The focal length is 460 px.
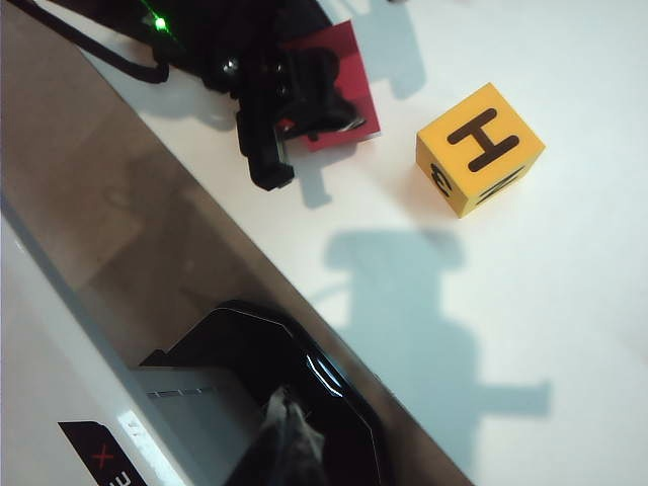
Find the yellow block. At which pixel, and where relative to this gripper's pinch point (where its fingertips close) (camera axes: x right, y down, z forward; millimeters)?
(478, 149), offset (92, -89, 163)

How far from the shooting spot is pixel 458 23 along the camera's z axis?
32.8 cm

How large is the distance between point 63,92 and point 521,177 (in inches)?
53.29

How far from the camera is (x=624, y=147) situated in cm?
29.3

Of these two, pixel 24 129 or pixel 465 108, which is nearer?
pixel 465 108

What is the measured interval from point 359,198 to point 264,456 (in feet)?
0.812

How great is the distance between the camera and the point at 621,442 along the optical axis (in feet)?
0.866

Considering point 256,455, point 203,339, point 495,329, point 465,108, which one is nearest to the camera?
point 256,455

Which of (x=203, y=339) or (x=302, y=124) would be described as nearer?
(x=302, y=124)

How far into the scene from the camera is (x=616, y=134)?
0.970 ft

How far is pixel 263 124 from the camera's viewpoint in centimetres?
20.2

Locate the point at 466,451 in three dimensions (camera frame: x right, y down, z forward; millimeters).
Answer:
(82, 125, 277)

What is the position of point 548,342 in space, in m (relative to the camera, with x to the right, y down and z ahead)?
(0.132, 0.061, 0.280)

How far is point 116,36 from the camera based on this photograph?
37.7cm

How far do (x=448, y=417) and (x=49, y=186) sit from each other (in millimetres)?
1278

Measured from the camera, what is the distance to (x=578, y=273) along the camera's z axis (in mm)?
284

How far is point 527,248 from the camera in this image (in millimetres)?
292

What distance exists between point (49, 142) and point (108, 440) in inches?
46.58
